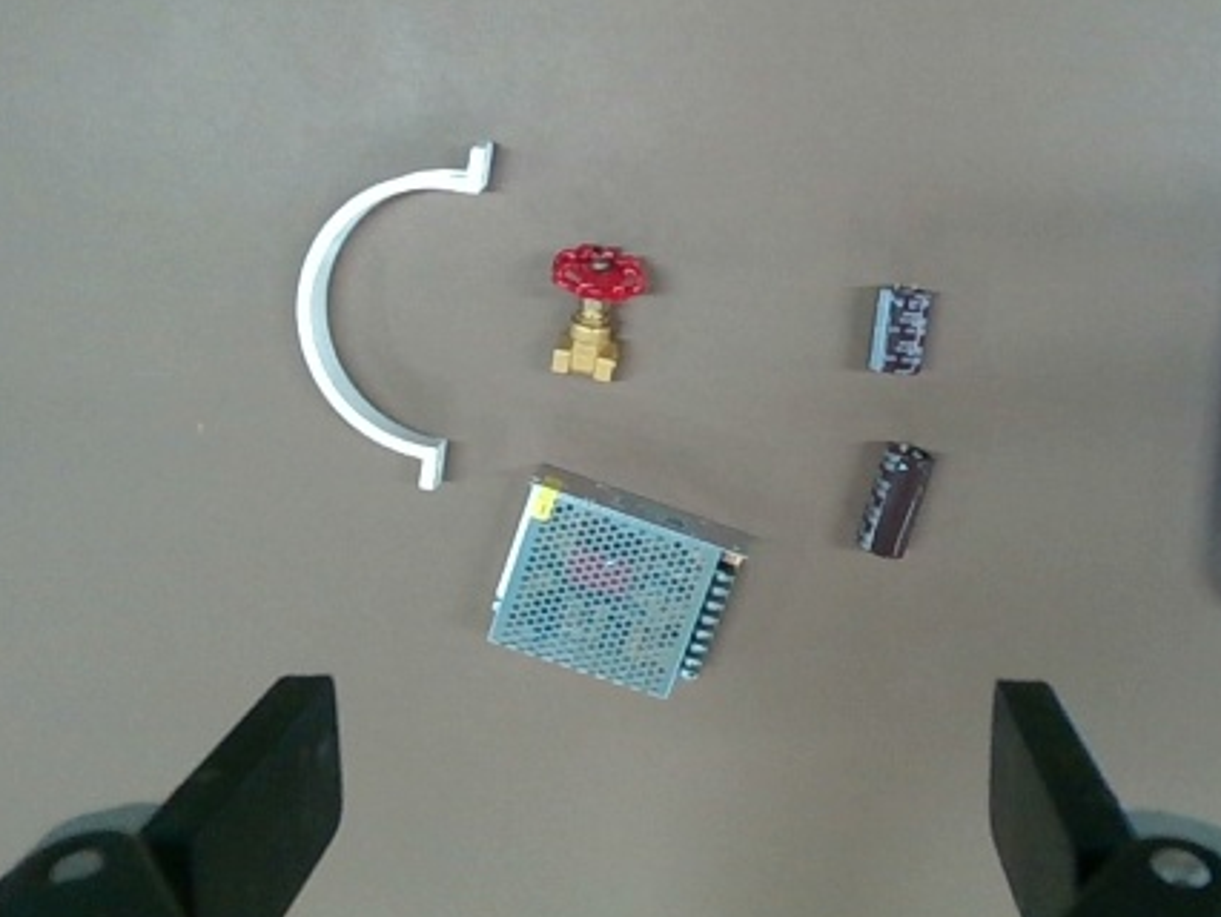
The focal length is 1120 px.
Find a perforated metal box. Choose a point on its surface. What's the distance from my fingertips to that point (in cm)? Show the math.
Where the fingertips would meet: at (664, 741), depth ≈ 16.4 cm
Perforated metal box: at (614, 588), depth ≈ 63.7 cm
Ahead = object depth - fingertip depth = 63.7 - 16.4 = 47.3 cm
Right of the fingertips ≈ -5.8 cm
Down from the fingertips ≈ 9.1 cm
Total distance = √(ahead² + right² + down²) = √(47.3² + (-5.8)² + 9.1²) = 48.5 cm
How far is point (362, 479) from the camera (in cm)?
66.2
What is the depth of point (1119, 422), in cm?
65.3
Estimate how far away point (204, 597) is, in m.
0.675
